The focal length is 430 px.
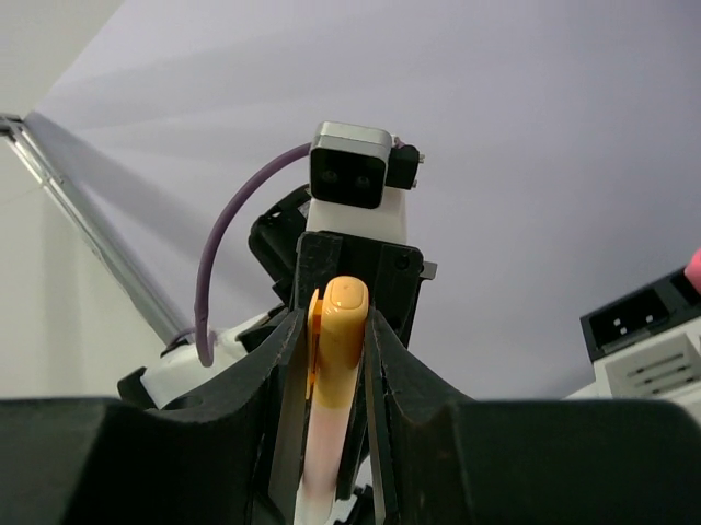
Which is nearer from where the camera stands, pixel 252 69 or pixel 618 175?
pixel 618 175

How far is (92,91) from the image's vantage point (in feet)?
2.37

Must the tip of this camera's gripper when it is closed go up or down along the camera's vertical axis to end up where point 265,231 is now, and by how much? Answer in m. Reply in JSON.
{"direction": "up", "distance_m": 0.045}

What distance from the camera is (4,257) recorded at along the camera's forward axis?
803 mm

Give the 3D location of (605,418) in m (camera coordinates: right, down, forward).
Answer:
(0.019, 0.012, 0.033)

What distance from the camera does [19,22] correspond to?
2.359 ft

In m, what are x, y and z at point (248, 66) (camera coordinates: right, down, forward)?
(-0.160, -0.306, 0.658)

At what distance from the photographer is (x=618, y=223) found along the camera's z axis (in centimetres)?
60.4

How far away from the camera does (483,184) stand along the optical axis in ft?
2.07

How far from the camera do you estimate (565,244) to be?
2.054 ft

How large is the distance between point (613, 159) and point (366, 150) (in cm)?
50.5

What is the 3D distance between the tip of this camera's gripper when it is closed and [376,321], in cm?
2.2

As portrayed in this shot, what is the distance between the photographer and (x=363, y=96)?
0.63 meters

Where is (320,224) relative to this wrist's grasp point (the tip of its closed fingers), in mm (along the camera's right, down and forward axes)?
(-14, -44, 108)

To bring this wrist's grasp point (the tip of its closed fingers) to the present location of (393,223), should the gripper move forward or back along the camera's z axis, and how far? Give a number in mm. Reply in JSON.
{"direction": "forward", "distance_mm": 106}

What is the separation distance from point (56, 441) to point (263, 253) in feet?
1.04

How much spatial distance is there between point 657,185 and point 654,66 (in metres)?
0.15

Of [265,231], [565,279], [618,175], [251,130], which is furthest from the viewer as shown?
[251,130]

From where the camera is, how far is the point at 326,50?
2.066 ft

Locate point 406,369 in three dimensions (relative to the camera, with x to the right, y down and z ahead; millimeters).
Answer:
(12, 22, 93)

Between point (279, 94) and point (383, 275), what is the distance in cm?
51.6

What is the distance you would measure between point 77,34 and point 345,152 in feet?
2.38

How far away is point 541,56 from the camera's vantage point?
0.58 metres

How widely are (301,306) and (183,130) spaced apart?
0.59 meters

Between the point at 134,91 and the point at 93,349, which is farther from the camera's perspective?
the point at 93,349

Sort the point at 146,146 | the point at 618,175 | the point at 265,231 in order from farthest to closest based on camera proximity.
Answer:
the point at 146,146 → the point at 618,175 → the point at 265,231

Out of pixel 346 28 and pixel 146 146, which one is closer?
pixel 346 28
